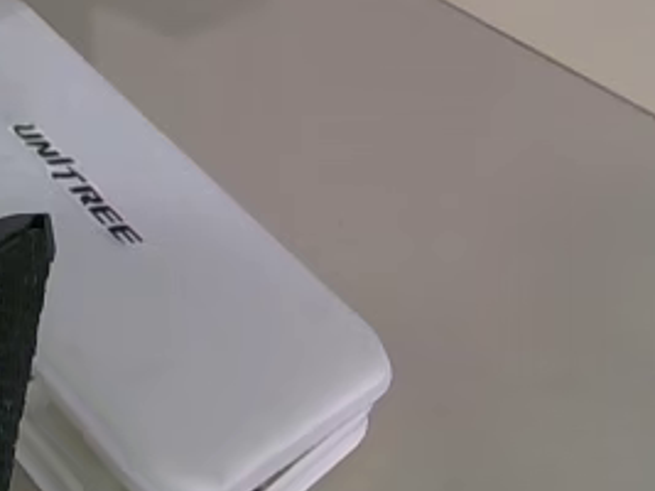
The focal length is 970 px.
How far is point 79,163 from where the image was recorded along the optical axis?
264mm

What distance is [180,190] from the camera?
0.267 m

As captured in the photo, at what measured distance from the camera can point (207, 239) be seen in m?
0.259

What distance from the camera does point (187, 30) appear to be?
1.127 ft

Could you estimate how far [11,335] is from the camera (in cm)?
9.0

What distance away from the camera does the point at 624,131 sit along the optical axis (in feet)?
1.195

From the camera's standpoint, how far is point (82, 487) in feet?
0.719
